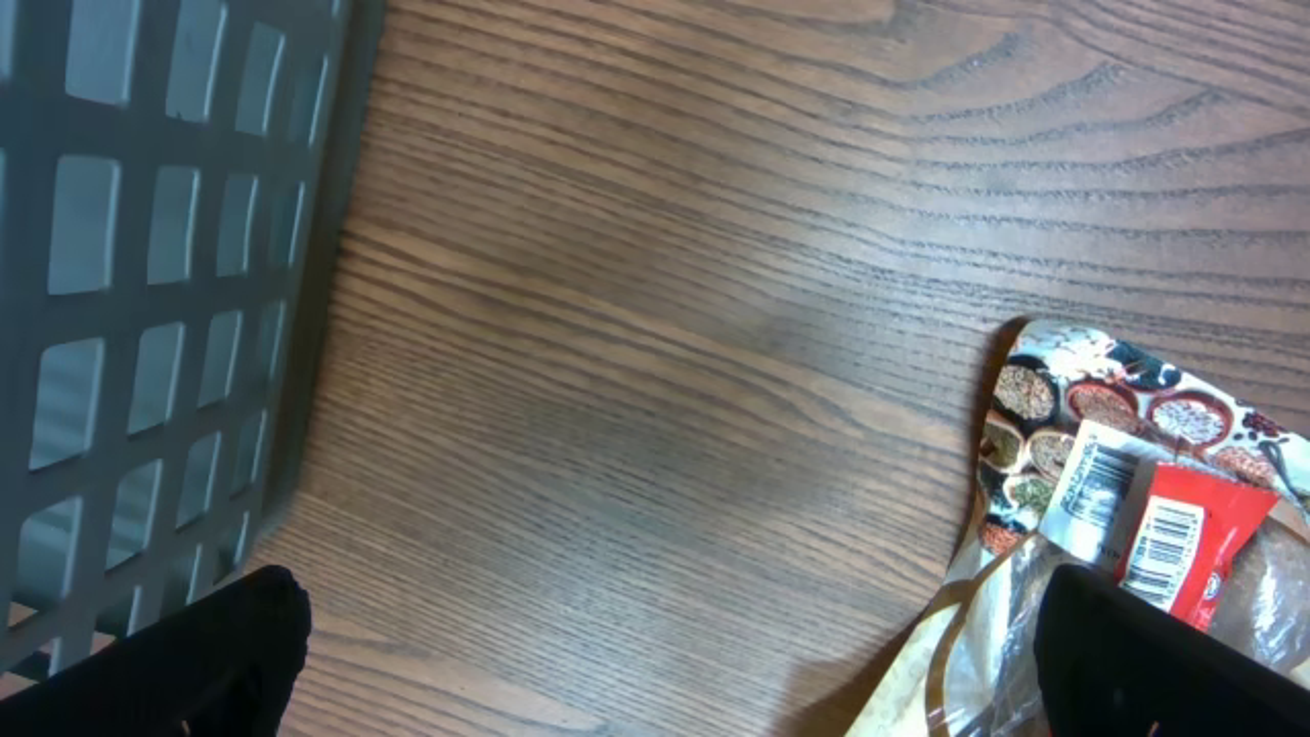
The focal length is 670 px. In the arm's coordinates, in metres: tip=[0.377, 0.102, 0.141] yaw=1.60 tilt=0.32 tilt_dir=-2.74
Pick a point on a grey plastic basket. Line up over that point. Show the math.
Grey plastic basket: at (166, 93)
Going straight down, the gripper lands at: (706, 401)
Gap right in the picture ~ -0.105 m
Gap up in the picture ~ 0.082 m
Picture right, in the arm's axes = (cos(yaw), sin(yaw)) = (cos(1.60), sin(1.60)) = (-0.029, 1.000)
Picture up, in the arm's axes = (-sin(yaw), cos(yaw)) = (-1.000, -0.029)
Move = gap right * picture right + gap up * picture up = -0.105 * (-0.029, 1.000) + 0.082 * (-1.000, -0.029) = (-0.079, -0.107) m
New position = tip + move = (0.377, 0.102) + (-0.079, -0.107) = (0.298, -0.005) m
Distance to move = sqrt((-0.079)**2 + (-0.107)**2) = 0.133 m
Lined up to begin with (within 0.02 m)? 0.133 >= 0.02, so no
